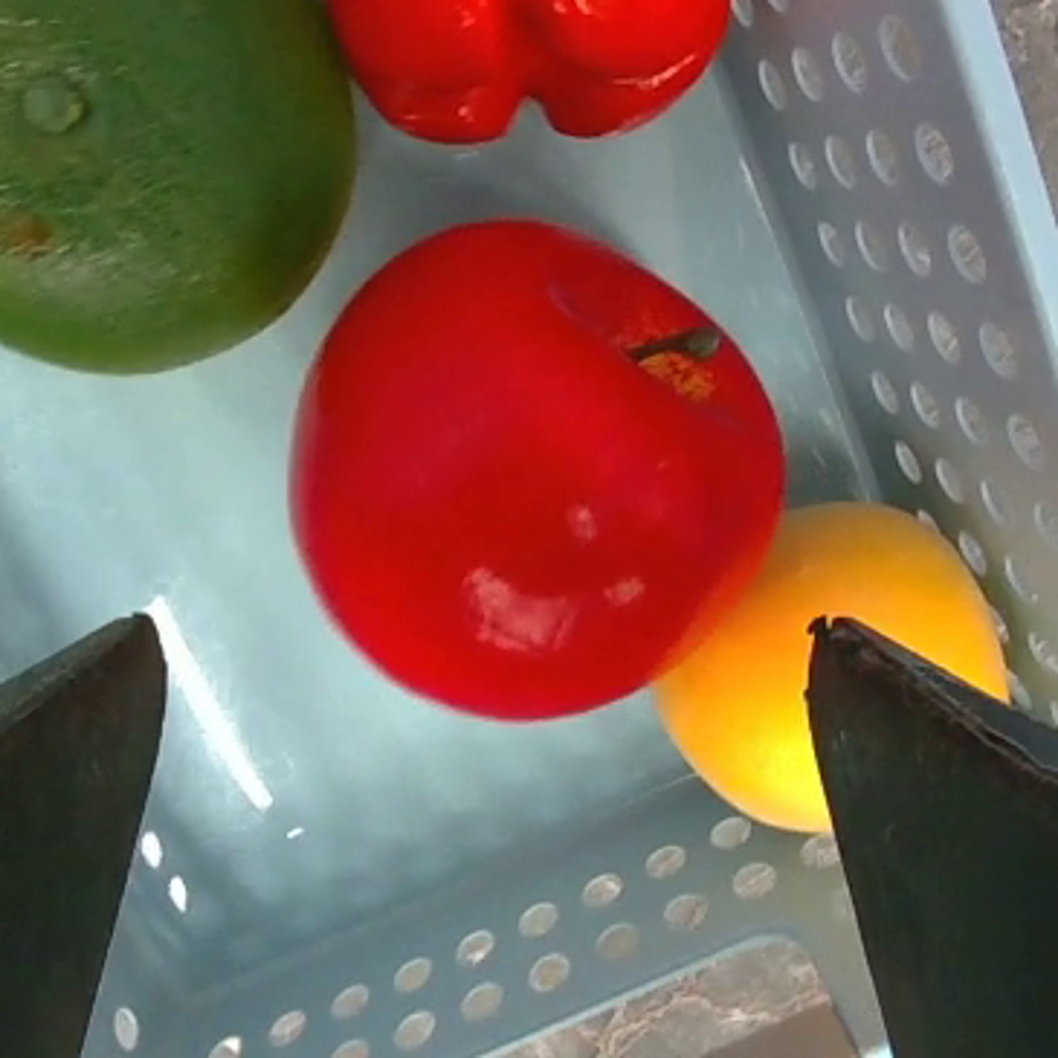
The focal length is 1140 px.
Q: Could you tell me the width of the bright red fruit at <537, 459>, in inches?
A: 2.9 inches
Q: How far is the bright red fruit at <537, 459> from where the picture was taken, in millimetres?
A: 158 millimetres
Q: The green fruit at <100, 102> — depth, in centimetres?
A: 15.5 centimetres
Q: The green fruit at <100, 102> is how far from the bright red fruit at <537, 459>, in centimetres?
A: 7.8 centimetres
